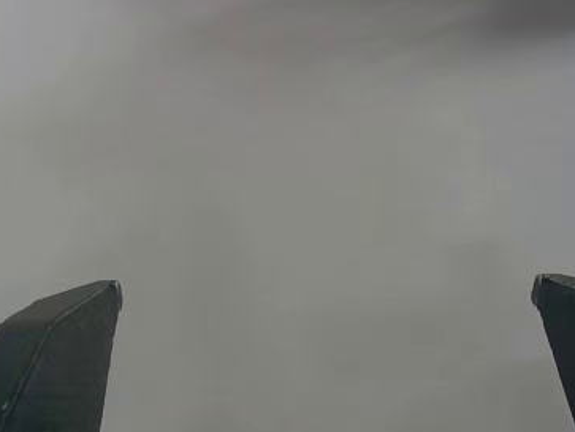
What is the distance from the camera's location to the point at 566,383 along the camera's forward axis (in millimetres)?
90

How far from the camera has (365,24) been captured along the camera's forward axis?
165mm

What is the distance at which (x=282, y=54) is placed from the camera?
0.558 feet

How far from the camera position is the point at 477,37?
0.15 metres

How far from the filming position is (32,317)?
74 millimetres
